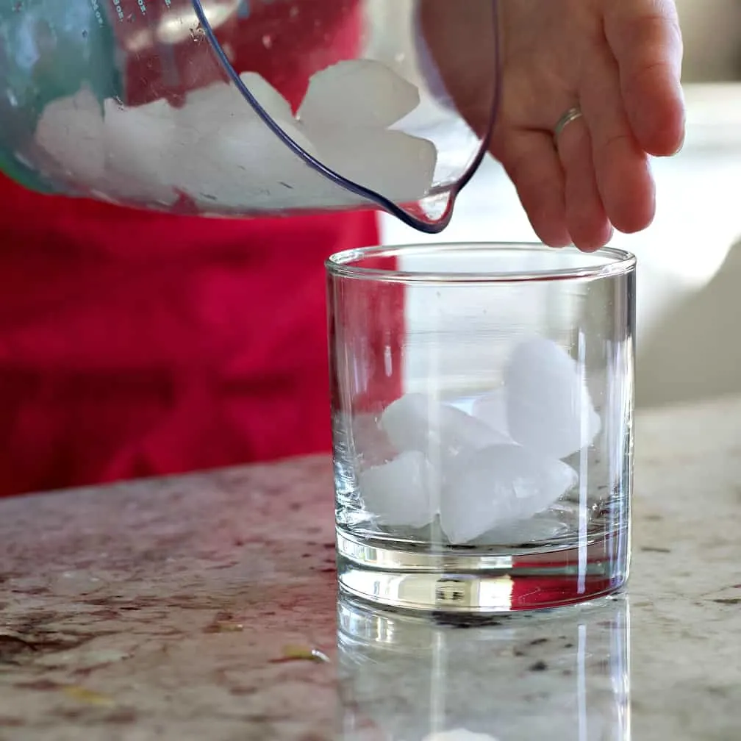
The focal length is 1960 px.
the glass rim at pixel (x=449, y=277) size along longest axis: 8 cm
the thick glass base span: 8 cm
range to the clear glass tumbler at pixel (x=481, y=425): 52 cm
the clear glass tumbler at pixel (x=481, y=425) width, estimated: 8 cm
